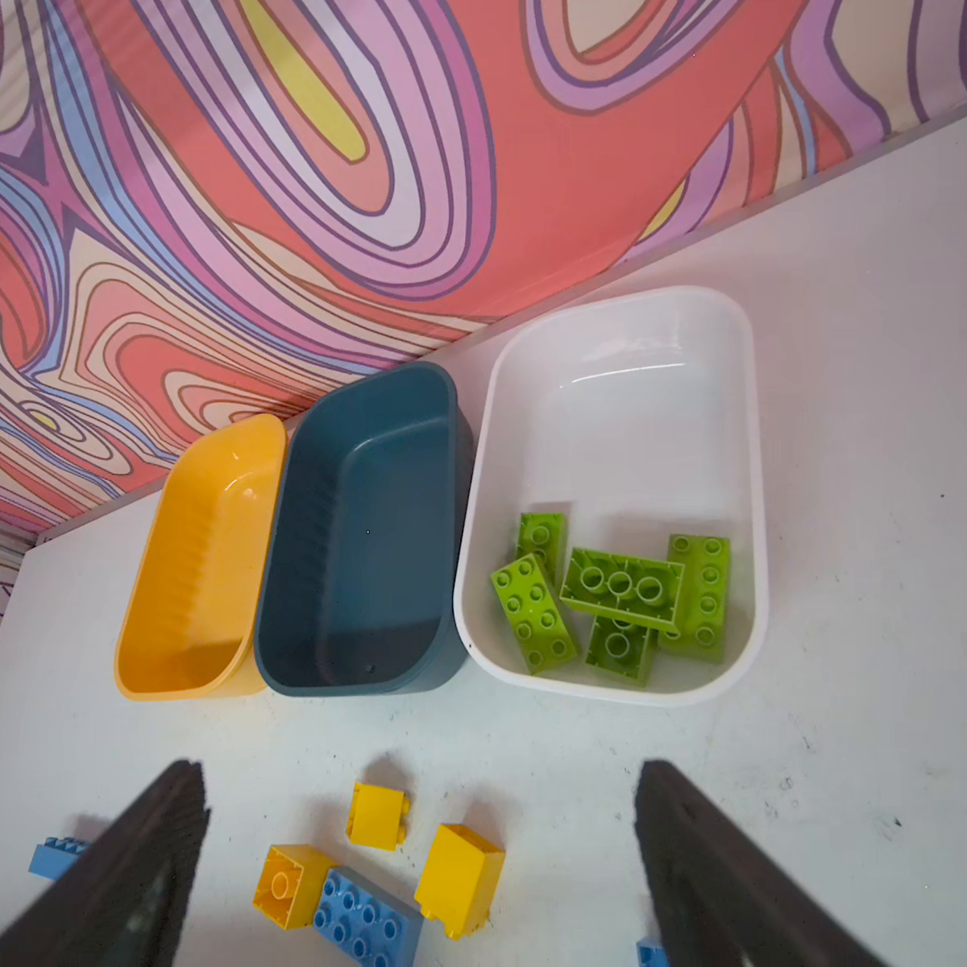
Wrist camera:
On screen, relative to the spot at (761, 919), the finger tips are higher.
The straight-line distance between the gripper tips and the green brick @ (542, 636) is 25.4 cm.
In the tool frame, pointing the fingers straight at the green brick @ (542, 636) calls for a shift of 8.3 cm right and 14.1 cm down.
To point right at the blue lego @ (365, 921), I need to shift 2.5 cm left and 27.3 cm down.
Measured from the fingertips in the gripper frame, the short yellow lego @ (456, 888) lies 2.7 cm right, 23.0 cm down and 10.8 cm forward.
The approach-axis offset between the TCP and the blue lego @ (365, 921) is 11.5 cm.
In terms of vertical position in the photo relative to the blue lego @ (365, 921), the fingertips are further up.
